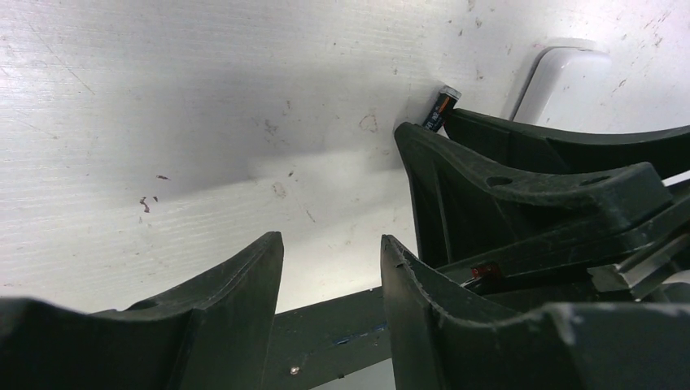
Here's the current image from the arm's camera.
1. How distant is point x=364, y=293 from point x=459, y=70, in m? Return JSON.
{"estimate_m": 0.181}
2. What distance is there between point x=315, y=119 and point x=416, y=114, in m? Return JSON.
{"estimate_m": 0.061}
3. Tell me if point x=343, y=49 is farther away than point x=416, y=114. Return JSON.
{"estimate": false}
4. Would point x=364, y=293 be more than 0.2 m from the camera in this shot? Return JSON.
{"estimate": true}
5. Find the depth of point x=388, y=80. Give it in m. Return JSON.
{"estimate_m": 0.175}
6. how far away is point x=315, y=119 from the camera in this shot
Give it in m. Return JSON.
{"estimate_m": 0.171}
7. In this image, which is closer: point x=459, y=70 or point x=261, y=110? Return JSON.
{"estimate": "point x=261, y=110"}
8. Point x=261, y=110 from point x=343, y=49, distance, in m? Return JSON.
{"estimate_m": 0.045}
